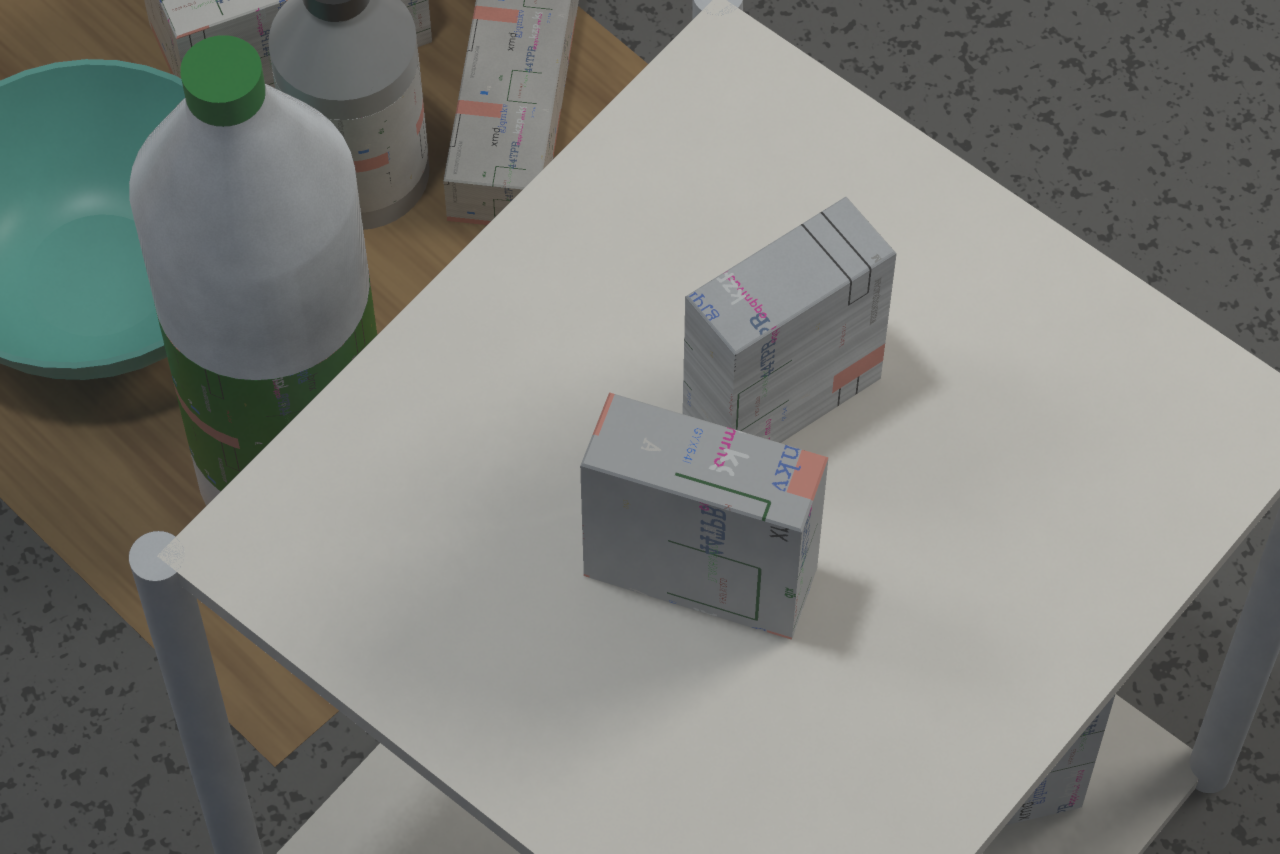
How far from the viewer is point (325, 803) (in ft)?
4.771

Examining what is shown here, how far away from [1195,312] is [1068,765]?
27.2 cm

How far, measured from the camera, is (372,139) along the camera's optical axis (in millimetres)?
1539

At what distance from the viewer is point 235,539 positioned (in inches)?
46.04

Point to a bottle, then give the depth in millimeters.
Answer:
[249,255], 1312 millimeters

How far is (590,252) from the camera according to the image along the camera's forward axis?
1224 millimetres

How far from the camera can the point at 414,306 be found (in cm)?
121.3

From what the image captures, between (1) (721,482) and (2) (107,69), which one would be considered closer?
(1) (721,482)

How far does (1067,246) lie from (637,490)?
0.218 meters

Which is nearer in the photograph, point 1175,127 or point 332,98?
point 332,98

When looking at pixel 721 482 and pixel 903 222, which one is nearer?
pixel 721 482

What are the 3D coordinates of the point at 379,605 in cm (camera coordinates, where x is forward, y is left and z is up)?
(115.8, 8.7, -6.0)

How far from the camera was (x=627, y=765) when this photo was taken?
44.48 inches

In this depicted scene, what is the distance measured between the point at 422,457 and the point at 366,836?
311mm

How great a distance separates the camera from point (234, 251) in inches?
51.61

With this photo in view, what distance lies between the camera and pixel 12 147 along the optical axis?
158.8 centimetres

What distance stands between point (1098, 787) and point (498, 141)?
1.325 feet

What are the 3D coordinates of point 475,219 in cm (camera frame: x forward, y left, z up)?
(159.9, 7.6, 9.6)
